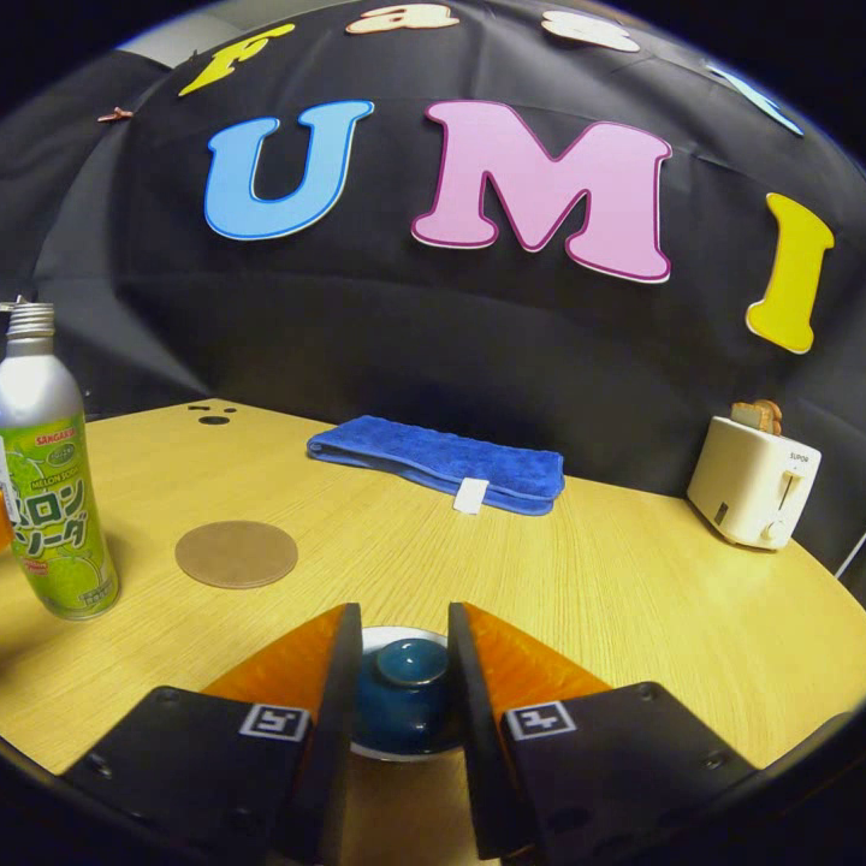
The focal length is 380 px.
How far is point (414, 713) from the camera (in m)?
0.097
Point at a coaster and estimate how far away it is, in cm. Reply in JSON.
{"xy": [237, 555], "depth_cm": 27.4}
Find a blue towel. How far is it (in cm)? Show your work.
Pixel: (434, 458)
Edges: (311, 438), (563, 488)
Apparent span = sqrt((563 - 311)^2 + (488 - 438)^2) = 257 px
True span: about 36.4 cm
Depth = focal length * true span / apparent span = 380 * 36.4 / 257 = 53.8 cm
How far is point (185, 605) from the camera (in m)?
0.204
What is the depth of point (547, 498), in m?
0.451
